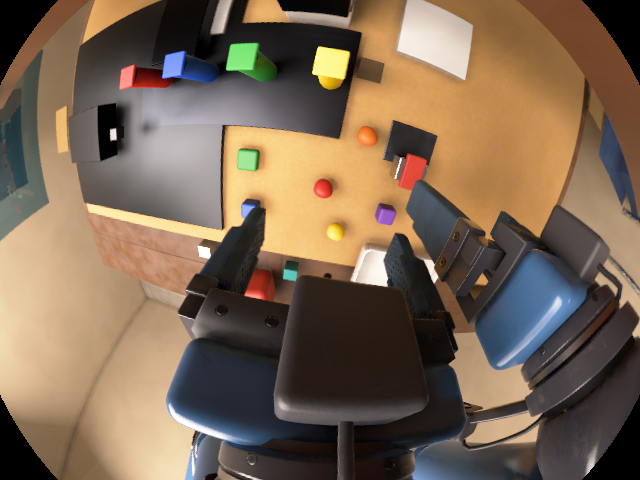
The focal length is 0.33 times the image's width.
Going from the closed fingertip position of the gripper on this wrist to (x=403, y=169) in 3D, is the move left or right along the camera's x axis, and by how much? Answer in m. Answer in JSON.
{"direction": "right", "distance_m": 0.095}

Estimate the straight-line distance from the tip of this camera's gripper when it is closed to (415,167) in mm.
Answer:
155

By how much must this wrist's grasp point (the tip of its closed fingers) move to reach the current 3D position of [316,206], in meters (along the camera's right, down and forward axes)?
(-0.011, -0.045, 0.146)

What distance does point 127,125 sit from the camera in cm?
22.1

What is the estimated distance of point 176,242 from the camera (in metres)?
0.37

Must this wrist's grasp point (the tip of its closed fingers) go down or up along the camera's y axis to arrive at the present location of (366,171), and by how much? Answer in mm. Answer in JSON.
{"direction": "up", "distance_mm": 89}

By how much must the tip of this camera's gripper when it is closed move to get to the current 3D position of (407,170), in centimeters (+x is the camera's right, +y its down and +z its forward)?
(9.9, -8.0, 7.5)

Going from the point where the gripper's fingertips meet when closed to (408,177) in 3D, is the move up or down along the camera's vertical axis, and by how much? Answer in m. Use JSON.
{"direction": "up", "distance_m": 0.073}

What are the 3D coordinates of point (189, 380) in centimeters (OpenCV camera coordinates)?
(-3.5, 3.8, 4.2)

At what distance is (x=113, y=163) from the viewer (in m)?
0.25

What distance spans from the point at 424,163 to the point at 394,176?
0.04 m

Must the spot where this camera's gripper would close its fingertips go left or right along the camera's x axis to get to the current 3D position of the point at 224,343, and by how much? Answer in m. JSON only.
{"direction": "left", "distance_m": 0.036}

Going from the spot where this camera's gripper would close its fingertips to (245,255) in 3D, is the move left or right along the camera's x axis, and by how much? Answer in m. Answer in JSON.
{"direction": "left", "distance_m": 0.045}

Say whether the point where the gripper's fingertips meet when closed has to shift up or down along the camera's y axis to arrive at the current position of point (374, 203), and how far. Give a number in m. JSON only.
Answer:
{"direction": "up", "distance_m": 0.049}

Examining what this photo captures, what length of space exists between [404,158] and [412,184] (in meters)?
0.03

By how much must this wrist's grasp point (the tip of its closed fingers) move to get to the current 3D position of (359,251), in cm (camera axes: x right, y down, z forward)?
(5.7, 2.2, 18.3)

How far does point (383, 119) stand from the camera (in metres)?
0.23

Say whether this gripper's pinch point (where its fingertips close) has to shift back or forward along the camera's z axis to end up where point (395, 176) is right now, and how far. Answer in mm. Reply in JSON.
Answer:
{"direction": "forward", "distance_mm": 87}

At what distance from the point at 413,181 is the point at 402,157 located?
0.03 meters

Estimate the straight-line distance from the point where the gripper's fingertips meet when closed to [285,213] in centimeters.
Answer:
16.8
